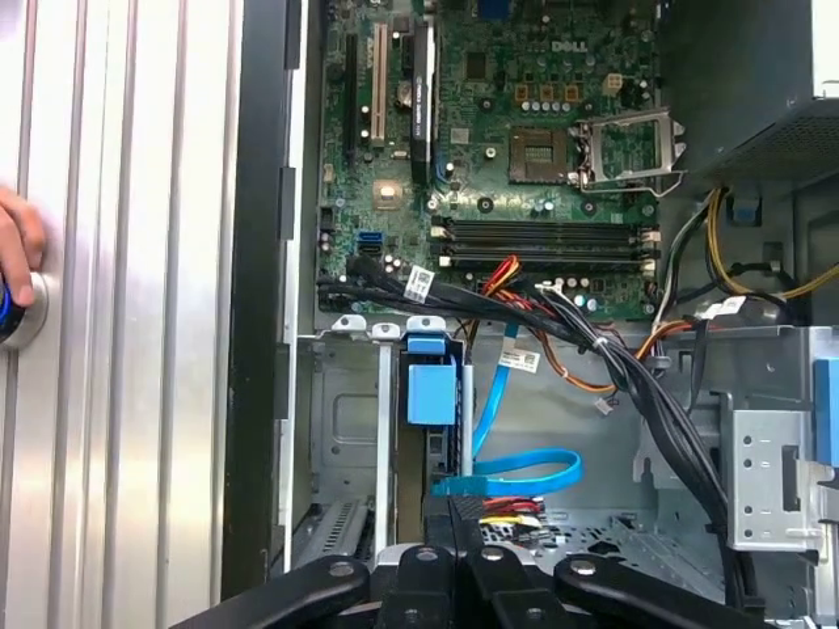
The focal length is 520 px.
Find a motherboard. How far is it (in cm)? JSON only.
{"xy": [459, 101], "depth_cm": 38.4}
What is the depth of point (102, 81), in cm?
40.3
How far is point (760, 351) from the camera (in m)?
0.26
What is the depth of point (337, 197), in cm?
37.9
